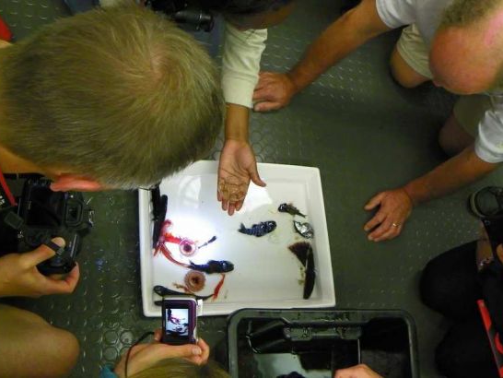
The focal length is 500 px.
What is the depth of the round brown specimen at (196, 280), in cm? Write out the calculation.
Opposite edges: (194, 270), (194, 293)
Physical span ≈ 5.4 cm
Span in the image = 293 - 270 = 23 px
Depth = focal length × physical span / span in the image = 500 × 5.4 / 23 = 117.4 cm
